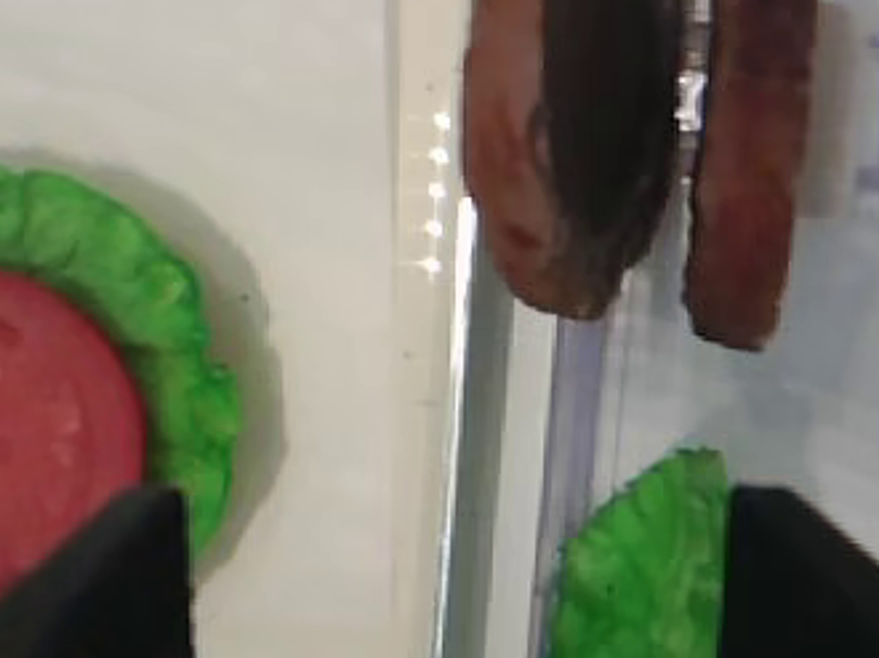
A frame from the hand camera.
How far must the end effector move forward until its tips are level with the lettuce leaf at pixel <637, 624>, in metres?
0.139 m
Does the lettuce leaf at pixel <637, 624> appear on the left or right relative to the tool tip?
right
